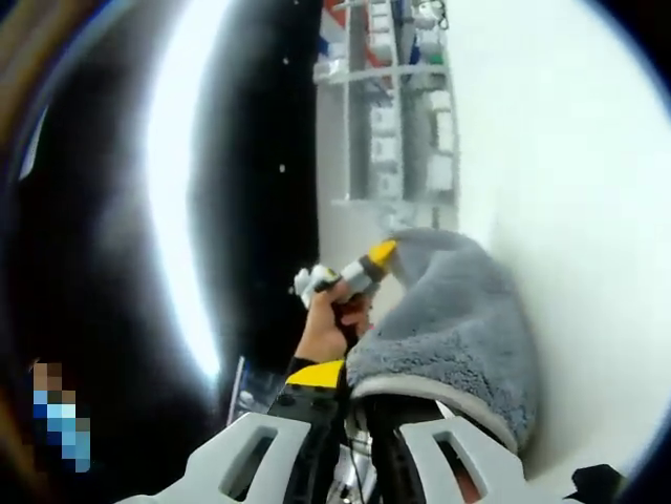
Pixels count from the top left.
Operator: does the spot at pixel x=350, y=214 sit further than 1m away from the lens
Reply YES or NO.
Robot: YES.
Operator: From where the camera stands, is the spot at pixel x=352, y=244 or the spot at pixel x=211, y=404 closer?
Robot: The spot at pixel x=211, y=404 is the nearer one.
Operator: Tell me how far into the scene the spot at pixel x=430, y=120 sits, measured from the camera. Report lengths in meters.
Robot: About 2.21m.
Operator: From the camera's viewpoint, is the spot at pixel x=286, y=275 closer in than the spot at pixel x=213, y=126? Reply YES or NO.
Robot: NO.
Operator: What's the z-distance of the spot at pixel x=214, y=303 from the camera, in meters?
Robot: I'd say 1.88m.
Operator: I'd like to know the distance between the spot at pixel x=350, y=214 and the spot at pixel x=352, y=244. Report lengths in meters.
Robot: Roughly 0.41m.
